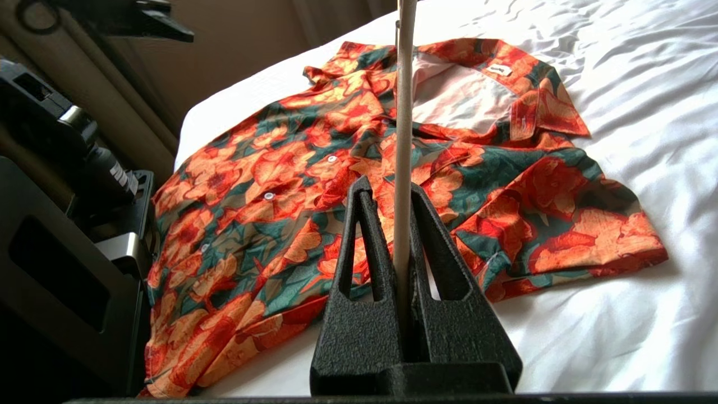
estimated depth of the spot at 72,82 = 1.24 meters
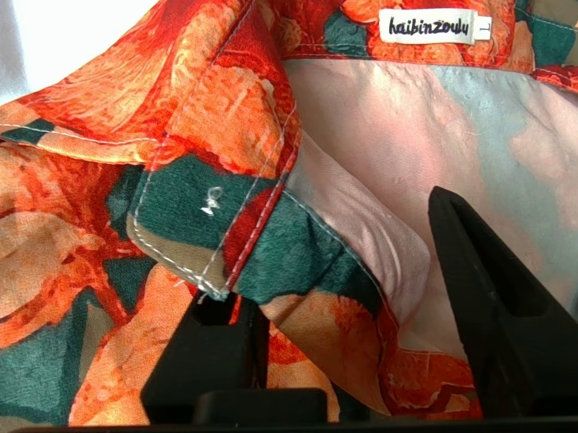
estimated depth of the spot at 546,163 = 0.21 meters
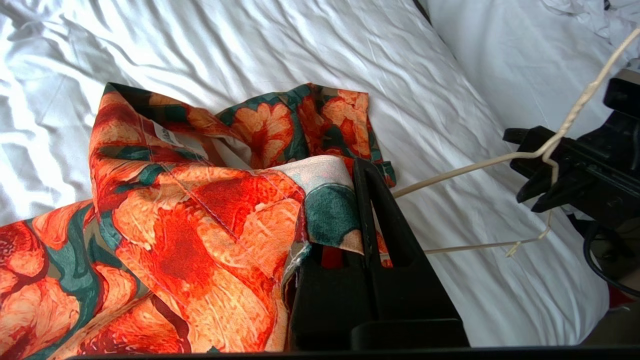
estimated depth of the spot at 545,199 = 0.30 meters
